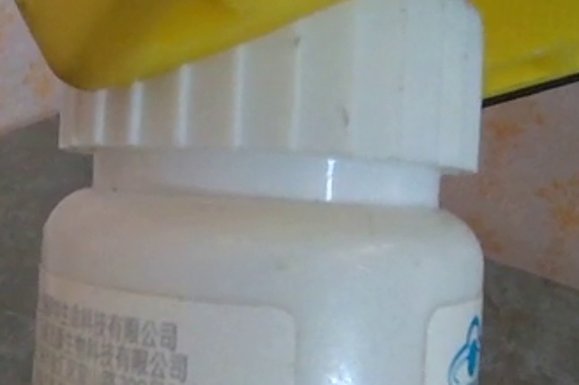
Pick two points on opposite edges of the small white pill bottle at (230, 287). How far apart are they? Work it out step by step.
True span: about 4.2 cm
Edges: (39, 287), (482, 287)
Span in pixels = 482 - 39 = 443 px
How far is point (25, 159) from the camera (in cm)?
60.2
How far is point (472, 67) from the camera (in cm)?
6.8
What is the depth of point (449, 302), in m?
0.061
